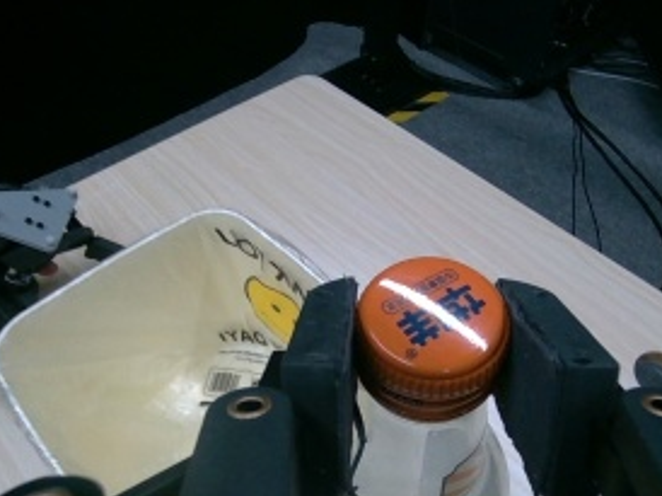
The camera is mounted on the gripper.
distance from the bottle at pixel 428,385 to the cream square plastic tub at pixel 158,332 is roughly thirty-two centimetres
